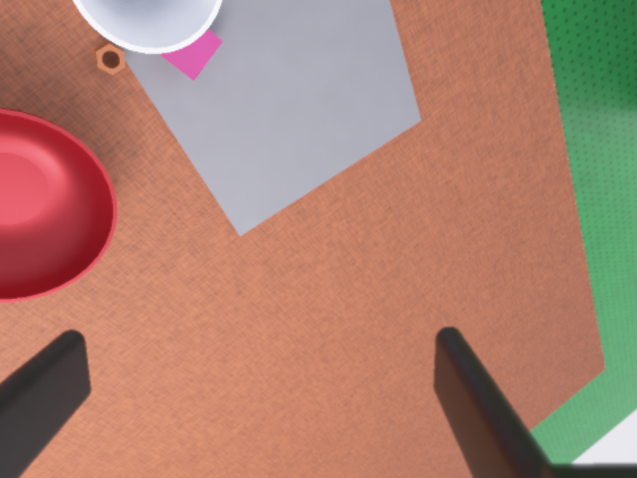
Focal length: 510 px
Along the camera's viewing axis, the nut located at (116,65) is 15.2 inches out.
Along the camera's viewing axis, the spot at (279,3) is 16.6 inches out.
Along the camera's viewing axis, the bowl located at (37,207) is 16.3 inches out.
Along the camera's viewing axis, the block located at (194,54) is 15.4 inches out.
Along the camera's viewing axis, the spot at (577,55) is 72.5 inches out.
Along the camera's viewing axis, the spot at (69,217) is 16.7 inches out.
